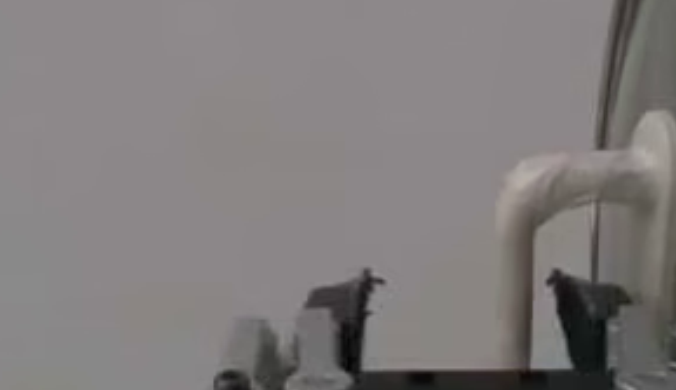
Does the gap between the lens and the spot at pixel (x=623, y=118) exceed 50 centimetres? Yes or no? No
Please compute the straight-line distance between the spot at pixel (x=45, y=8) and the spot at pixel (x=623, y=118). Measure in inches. About 13.7 inches
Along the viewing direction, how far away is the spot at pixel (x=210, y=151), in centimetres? About 48.3 centimetres
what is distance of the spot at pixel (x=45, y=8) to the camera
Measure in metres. About 0.475 metres
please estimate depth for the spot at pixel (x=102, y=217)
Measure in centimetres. About 48.6 centimetres
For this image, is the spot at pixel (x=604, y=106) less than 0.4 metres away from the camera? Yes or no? Yes
